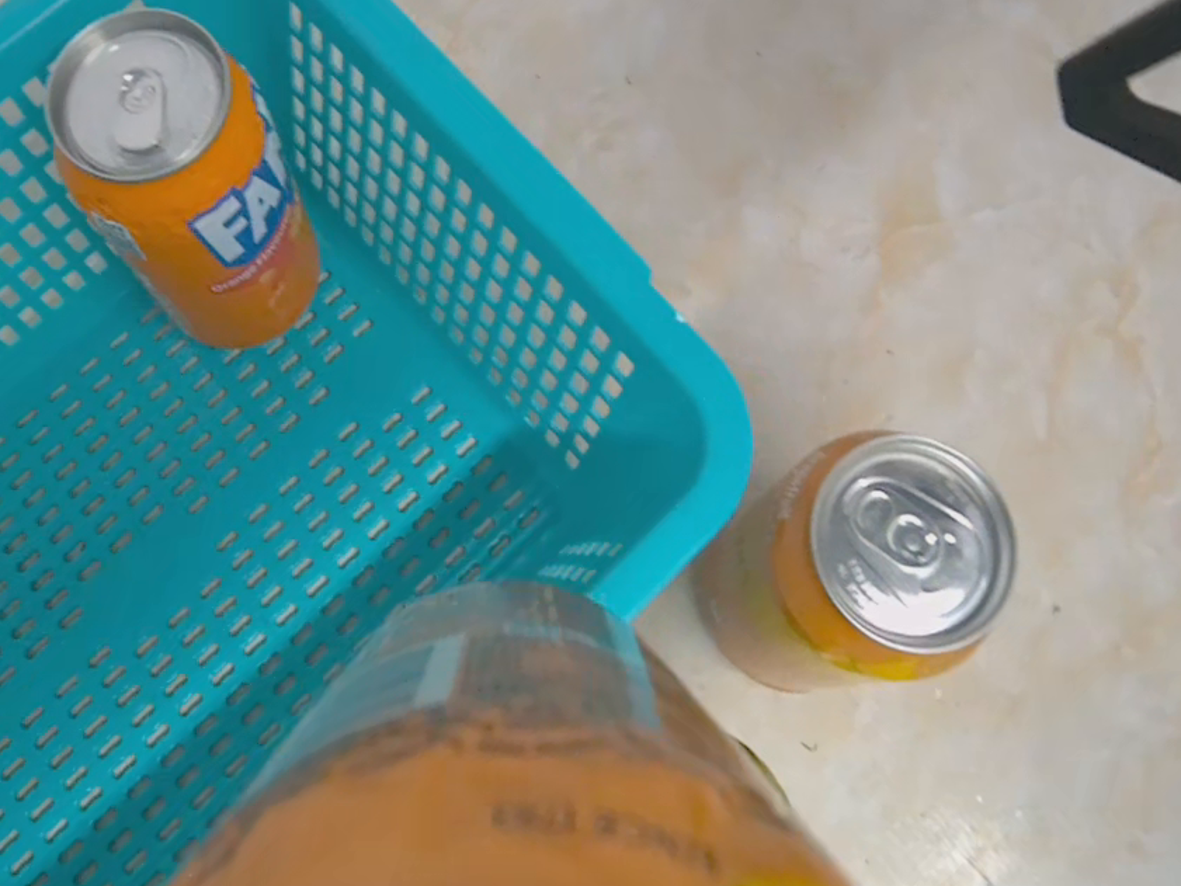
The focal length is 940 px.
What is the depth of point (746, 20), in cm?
41.3
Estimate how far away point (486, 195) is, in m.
0.29
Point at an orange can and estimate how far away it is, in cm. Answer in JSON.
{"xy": [170, 164], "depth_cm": 26.8}
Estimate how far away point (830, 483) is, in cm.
25.0
